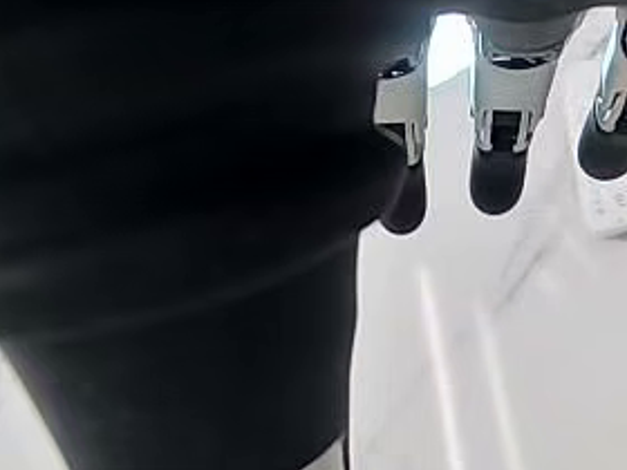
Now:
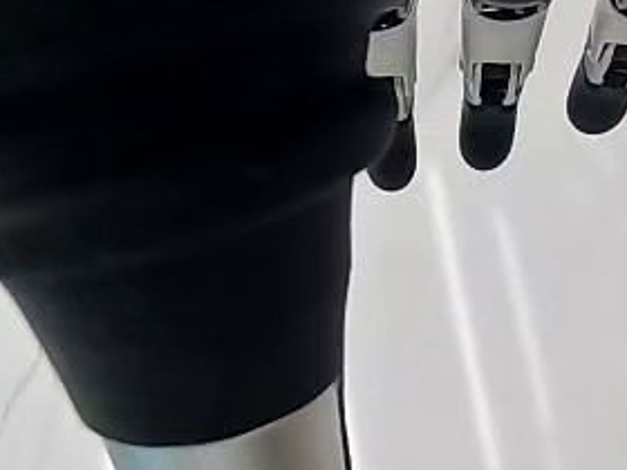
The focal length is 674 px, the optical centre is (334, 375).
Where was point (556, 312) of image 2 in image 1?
out of view
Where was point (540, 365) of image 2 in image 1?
out of view
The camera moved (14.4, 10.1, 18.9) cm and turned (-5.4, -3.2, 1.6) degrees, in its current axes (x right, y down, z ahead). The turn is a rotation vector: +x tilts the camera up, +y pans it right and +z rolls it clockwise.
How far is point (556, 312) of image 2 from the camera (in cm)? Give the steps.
Same point in image 1: out of view, so can't triangulate
Estimated depth ≈ 55.2 cm
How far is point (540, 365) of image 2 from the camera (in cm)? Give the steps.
Same point in image 1: out of view, so can't triangulate
Estimated depth ≈ 55.5 cm
